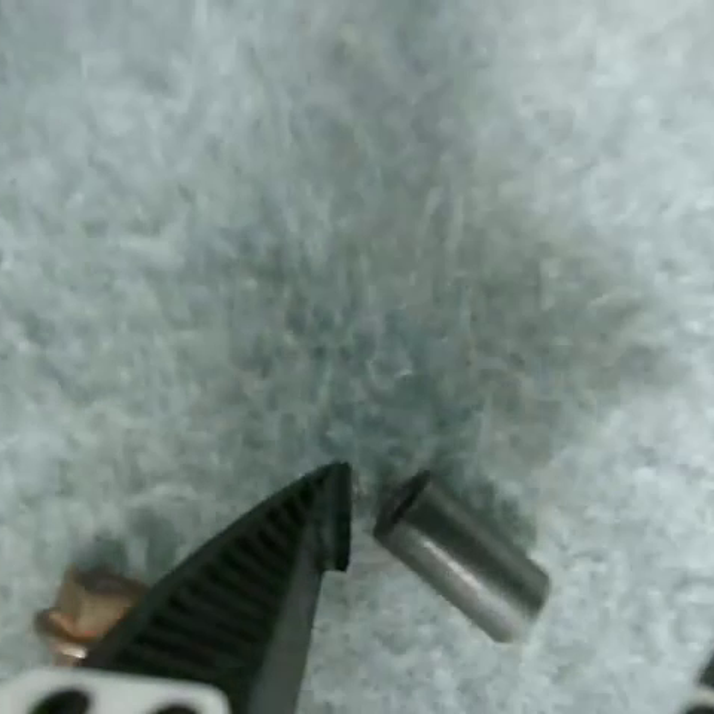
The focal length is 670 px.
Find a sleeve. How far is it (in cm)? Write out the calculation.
Location: (460, 555)
Edge pixels: (390, 493), (537, 616)
Size in the image = √((537 − 390)² + (616 − 493)²) = 192 px
Physical size ≈ 3.7 cm
Distance from the camera = focal length × physical size / size in the image = 670 × 3.7 / 192 = 12.9 cm
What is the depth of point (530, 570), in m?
0.134
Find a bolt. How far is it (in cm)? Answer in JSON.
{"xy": [87, 607], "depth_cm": 11.4}
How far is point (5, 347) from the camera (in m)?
0.126
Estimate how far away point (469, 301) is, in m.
0.152
